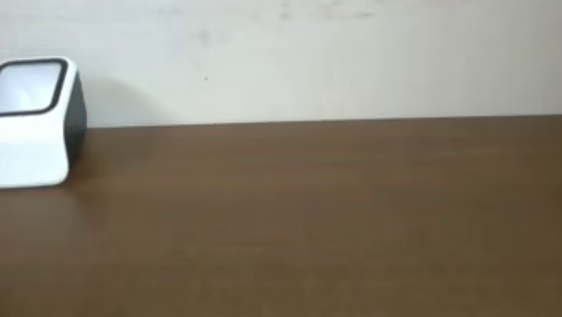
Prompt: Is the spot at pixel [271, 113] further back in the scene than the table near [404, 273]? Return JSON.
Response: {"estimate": true}

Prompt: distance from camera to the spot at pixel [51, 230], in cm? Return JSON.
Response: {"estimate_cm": 44.9}

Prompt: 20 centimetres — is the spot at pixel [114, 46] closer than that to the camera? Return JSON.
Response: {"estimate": false}

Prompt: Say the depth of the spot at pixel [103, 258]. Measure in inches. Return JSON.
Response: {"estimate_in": 16.3}

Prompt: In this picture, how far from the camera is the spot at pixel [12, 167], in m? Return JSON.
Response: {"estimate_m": 0.504}

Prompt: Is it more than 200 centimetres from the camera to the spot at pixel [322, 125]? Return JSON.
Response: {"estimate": false}

